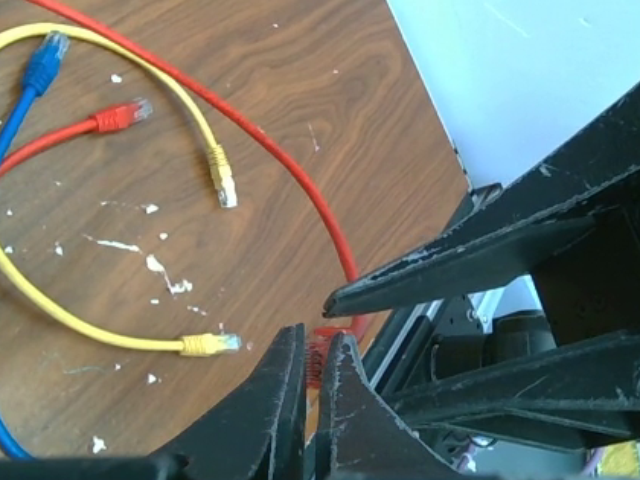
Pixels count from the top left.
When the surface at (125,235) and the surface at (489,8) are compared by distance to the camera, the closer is the surface at (125,235).
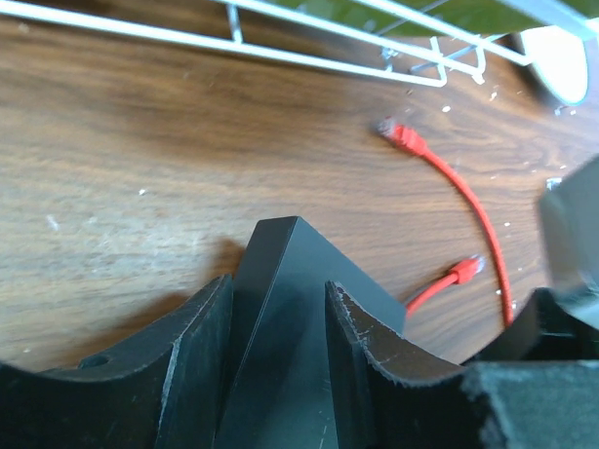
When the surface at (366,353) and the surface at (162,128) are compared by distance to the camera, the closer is the surface at (366,353).
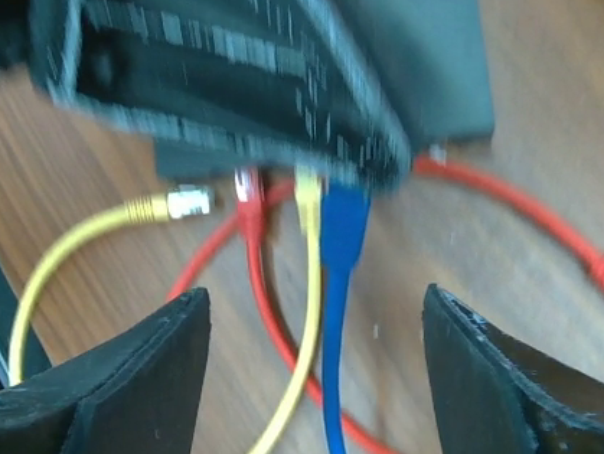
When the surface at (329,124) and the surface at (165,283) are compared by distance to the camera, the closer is the surface at (329,124).
